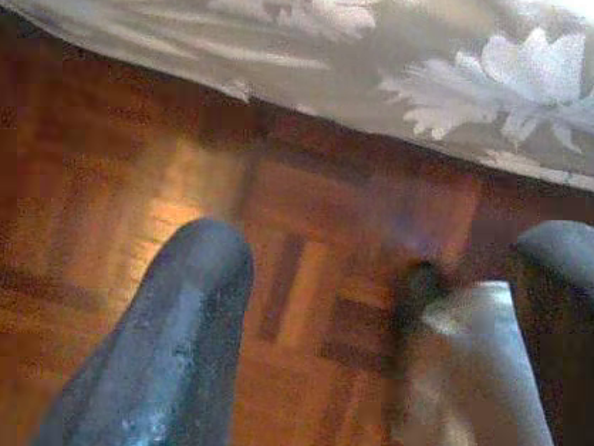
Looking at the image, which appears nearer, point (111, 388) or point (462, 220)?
point (111, 388)

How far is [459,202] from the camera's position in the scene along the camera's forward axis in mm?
647

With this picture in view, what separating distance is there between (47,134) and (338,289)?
378 millimetres

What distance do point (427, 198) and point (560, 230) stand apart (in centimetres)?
56.9

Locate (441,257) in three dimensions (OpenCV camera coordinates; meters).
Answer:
(0.165, 0.040, 0.653)

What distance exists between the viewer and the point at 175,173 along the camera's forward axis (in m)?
0.665

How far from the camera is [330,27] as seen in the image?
0.274 m

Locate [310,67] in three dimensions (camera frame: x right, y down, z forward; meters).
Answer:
(0.008, -0.090, 0.332)

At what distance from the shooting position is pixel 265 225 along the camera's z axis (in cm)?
66.2

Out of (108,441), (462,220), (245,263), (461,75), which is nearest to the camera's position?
(108,441)

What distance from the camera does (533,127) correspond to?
1.078ft

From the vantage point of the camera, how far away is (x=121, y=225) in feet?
2.210

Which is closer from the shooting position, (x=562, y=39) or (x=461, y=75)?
(x=562, y=39)

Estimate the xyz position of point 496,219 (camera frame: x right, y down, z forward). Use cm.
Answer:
(22.8, -0.4, 64.5)

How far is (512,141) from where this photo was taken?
36.6cm

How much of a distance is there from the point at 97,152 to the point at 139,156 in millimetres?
51

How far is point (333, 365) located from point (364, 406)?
0.203 feet

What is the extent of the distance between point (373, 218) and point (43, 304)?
15.52 inches

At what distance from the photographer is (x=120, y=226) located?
2.211ft

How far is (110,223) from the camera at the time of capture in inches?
26.56

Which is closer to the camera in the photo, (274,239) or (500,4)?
(500,4)

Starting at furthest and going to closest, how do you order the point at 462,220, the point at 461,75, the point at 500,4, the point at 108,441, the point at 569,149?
the point at 462,220 > the point at 569,149 > the point at 461,75 > the point at 500,4 > the point at 108,441

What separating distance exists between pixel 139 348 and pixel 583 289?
5.7 cm
